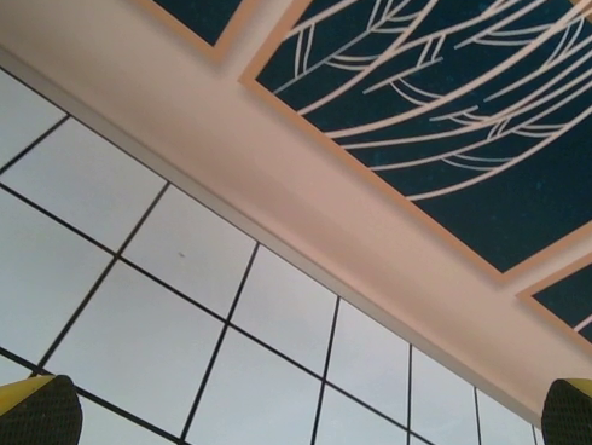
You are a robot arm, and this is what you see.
The spot at pixel (400, 433) vs the spot at pixel (191, 386): how much deeper into the scene is the first? -> About 9.0 cm.
Find the distance between the spot at pixel (135, 137) and the camera. -> About 44.8 cm.
What's the depth of the spot at pixel (375, 146) in this frame? -> About 42.0 cm.
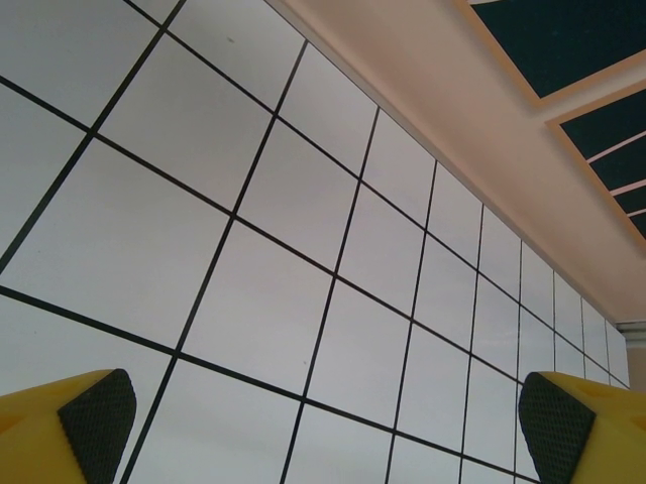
Find the distance between the spot at pixel (52, 262) and the camera. -> About 21.0 cm.
What's the depth of the spot at pixel (79, 130) in this frame? -> About 23.3 cm.
